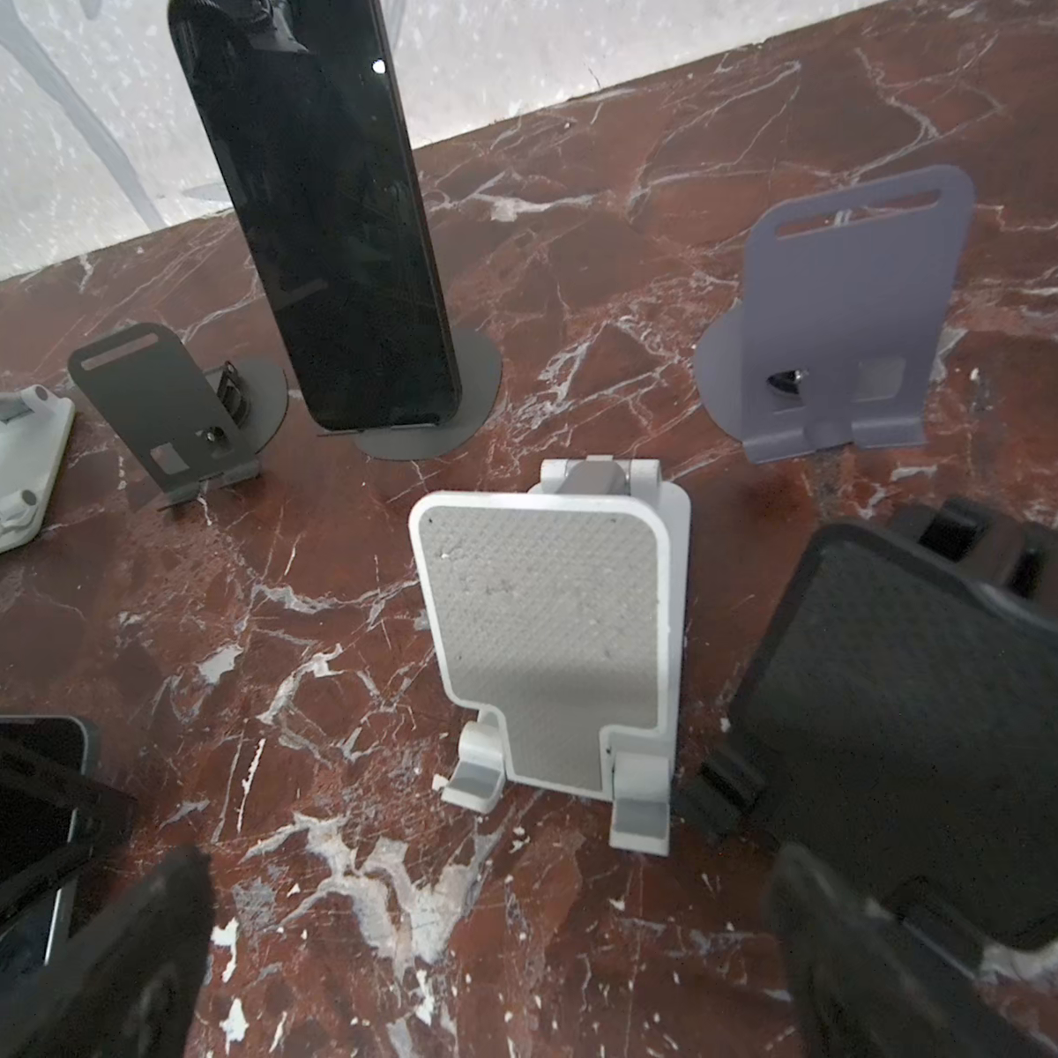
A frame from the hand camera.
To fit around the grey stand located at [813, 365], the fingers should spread 64 millimeters.
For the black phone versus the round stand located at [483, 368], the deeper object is the round stand.
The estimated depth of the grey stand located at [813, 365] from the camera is 202 millimeters.
